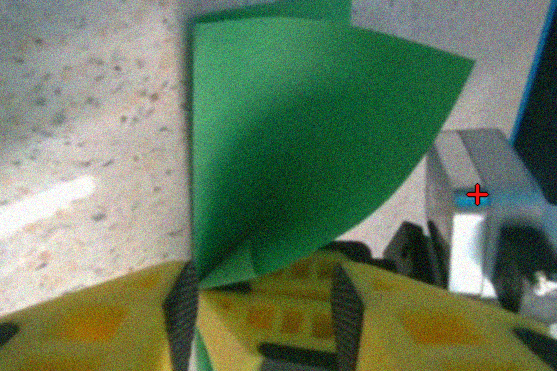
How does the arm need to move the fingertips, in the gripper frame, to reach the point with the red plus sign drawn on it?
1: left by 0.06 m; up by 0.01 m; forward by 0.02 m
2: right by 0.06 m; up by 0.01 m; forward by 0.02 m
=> 2: right by 0.06 m; up by 0.01 m; forward by 0.02 m
